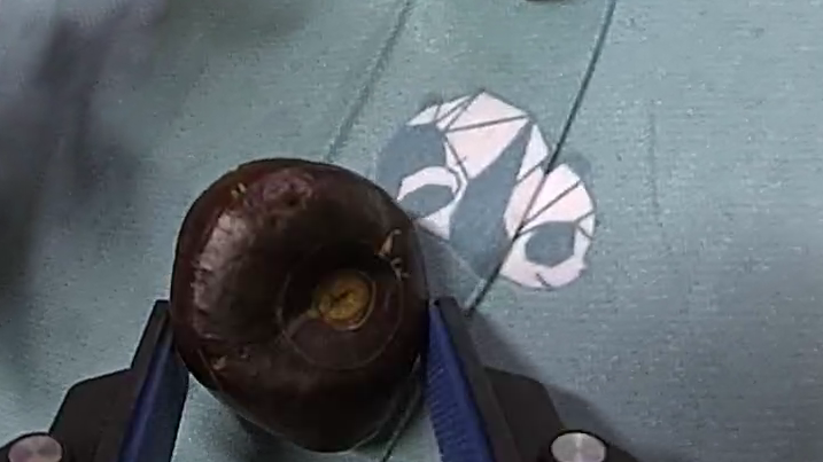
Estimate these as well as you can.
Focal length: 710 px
<question>How wide is the dark brown round fruit from the gripper's point of view? No need to be exact.</question>
<answer>4 centimetres</answer>
<question>What's the depth of the dark brown round fruit in this frame? No need to be exact.</question>
<answer>11 centimetres</answer>
